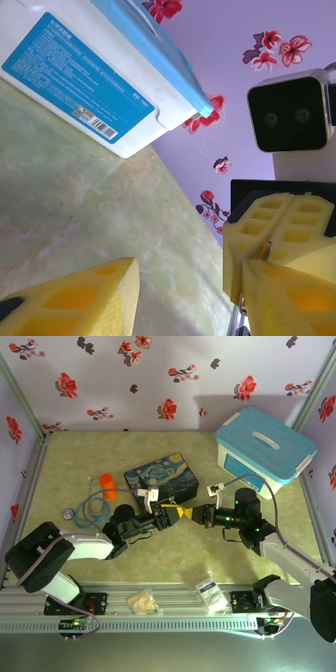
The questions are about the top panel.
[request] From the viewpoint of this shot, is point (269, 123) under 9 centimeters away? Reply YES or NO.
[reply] NO.
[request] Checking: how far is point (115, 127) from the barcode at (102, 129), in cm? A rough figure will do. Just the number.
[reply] 2
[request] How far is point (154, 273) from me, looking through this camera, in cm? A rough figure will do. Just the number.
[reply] 38
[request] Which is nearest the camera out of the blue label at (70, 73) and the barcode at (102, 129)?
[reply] blue label
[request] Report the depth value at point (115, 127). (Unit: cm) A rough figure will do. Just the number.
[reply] 44
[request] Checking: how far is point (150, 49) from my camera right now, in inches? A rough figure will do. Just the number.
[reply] 14
